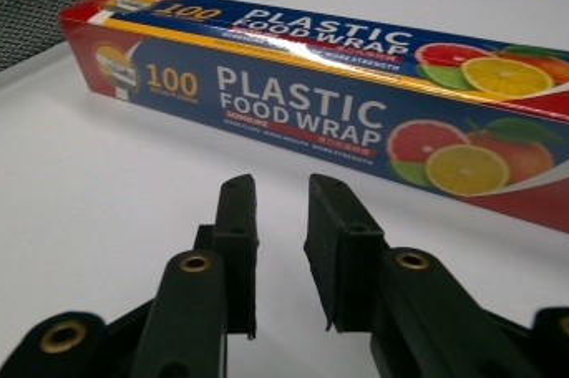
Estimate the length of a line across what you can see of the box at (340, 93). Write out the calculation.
Real span ≈ 7.1 cm
Edge pixels: (322, 158), (362, 20)
Span in the image = √((362 - 322)² + (158 - 20)²) = 144 px
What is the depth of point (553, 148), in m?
0.134
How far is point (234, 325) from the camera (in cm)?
7.7
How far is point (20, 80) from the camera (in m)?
0.266
